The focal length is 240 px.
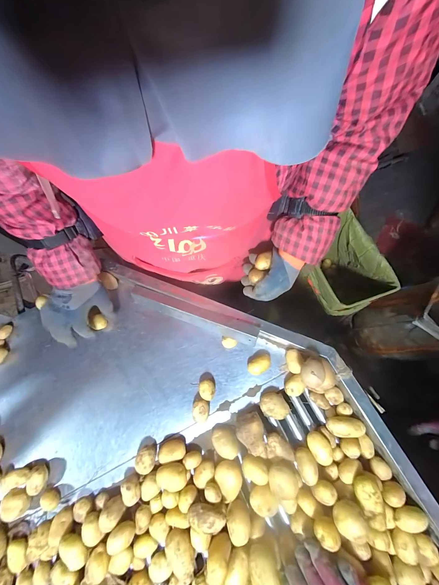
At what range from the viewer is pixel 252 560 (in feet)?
1.235

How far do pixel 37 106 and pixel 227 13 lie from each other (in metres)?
0.099

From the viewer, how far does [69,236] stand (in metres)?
0.442

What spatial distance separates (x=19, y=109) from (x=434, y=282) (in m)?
0.967

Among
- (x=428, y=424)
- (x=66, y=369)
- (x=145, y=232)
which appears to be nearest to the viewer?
(x=145, y=232)

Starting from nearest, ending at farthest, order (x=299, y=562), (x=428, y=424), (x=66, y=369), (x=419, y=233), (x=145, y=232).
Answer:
(x=145, y=232)
(x=299, y=562)
(x=66, y=369)
(x=428, y=424)
(x=419, y=233)

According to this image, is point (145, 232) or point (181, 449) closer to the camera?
point (145, 232)

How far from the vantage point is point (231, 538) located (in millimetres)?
388

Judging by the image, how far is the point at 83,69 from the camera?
0.384ft

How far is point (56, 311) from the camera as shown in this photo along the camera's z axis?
1.552ft

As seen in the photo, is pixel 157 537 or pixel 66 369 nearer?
pixel 157 537

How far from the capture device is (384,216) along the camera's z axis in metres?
1.484

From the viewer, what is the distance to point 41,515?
1.469 ft

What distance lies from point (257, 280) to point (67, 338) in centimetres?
40.3

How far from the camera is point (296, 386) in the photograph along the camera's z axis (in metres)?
0.469

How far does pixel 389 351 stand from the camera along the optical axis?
3.238 ft

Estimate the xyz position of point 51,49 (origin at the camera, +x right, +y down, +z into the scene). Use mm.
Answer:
(-75, -108, 108)

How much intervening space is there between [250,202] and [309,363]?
0.310 meters

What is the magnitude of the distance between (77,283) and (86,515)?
41.1cm

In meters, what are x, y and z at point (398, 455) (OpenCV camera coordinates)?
(0.311, 0.284, 0.405)

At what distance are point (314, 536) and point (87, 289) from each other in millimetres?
595

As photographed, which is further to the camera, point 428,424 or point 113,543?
point 428,424

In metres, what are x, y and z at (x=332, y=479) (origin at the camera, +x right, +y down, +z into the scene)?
(0.208, 0.343, 0.430)
